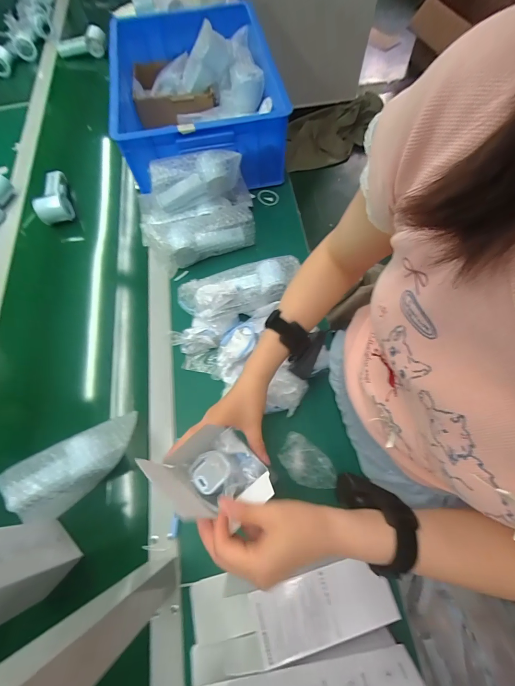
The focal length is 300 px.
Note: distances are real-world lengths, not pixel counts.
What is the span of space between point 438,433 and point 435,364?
5.0 cm

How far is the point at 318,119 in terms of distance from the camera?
1.92 m

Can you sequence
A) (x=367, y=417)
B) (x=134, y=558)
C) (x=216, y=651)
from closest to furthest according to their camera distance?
(x=367, y=417)
(x=216, y=651)
(x=134, y=558)

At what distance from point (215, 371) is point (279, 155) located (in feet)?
1.59

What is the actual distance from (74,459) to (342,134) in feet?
7.22

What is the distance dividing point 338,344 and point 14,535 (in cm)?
51.0

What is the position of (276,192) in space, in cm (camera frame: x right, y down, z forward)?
(4.5, -35.0, 70.9)

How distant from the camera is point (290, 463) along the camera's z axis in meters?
0.47

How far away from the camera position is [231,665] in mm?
373

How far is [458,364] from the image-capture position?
0.19m

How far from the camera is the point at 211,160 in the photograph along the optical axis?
1.887 feet

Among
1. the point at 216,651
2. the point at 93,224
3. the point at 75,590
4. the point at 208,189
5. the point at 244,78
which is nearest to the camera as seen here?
the point at 216,651

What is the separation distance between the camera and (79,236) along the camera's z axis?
2.460 feet

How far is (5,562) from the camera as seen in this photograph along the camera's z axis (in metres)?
0.34

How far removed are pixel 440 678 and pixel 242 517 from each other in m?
1.02

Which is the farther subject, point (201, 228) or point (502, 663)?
point (502, 663)

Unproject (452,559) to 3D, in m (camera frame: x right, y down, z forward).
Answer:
(0.170, 0.189, 0.265)

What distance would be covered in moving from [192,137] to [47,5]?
1.05 m

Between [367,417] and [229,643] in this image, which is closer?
[367,417]

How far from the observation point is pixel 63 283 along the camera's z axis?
0.84 meters

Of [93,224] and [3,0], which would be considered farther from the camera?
[3,0]

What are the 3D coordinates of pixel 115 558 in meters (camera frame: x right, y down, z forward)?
(-0.232, 0.353, 0.498)

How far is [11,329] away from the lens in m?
0.82
